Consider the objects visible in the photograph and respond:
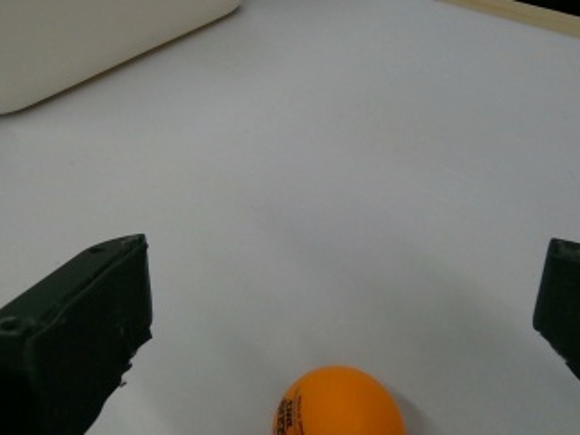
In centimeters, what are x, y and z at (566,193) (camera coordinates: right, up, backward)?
(14.0, 1.2, -19.4)

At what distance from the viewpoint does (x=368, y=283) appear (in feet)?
0.564

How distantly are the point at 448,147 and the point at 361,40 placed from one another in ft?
0.451

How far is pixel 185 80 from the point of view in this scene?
289 millimetres

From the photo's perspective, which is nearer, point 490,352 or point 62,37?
point 490,352

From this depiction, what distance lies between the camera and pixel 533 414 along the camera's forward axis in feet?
0.440

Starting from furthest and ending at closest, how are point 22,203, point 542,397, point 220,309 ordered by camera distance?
point 22,203, point 220,309, point 542,397

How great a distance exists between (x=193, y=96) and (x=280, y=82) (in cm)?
6.1

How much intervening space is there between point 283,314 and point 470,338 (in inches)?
2.97

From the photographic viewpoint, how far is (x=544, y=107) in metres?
0.237

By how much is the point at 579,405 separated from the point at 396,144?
5.84 inches

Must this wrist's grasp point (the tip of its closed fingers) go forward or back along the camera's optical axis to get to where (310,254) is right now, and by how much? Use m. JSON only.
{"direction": "forward", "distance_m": 0.072}

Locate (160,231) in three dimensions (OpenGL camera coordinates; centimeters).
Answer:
(-6.5, -0.7, -20.0)

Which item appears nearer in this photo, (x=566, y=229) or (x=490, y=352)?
(x=490, y=352)

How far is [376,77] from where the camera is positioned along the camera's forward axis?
273 mm

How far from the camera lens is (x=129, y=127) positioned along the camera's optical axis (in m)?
0.258

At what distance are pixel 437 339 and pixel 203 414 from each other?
0.093 meters

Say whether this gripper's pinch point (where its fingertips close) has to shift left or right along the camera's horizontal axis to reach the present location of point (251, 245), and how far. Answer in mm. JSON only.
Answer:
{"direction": "left", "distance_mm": 31}

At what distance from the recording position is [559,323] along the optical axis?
7.6 cm

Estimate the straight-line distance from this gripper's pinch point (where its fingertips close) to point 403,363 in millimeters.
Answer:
69

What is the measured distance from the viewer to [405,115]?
0.244m

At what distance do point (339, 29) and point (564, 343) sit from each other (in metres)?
0.309

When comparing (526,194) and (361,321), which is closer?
(361,321)

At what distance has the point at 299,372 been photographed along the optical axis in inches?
5.93

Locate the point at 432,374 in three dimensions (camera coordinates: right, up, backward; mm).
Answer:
(53, -59, -146)

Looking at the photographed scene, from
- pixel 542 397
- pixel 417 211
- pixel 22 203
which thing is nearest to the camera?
pixel 542 397

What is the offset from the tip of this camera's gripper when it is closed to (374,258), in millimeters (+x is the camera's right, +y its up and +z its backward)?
(26, -12, -68)
